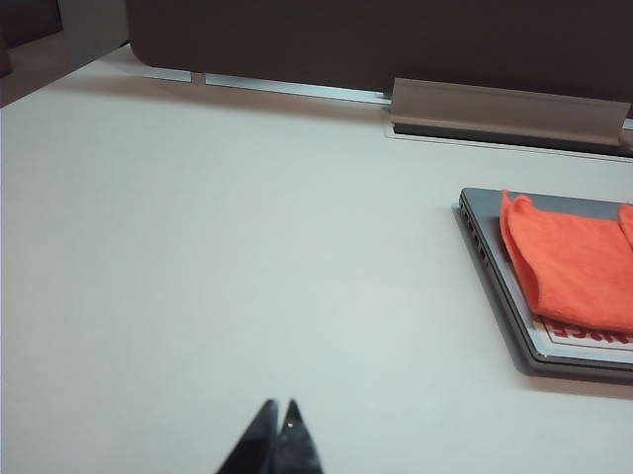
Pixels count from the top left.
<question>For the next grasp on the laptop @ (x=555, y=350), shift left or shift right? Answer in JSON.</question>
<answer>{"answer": "right"}</answer>
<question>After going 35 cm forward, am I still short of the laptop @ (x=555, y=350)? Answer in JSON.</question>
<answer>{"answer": false}</answer>
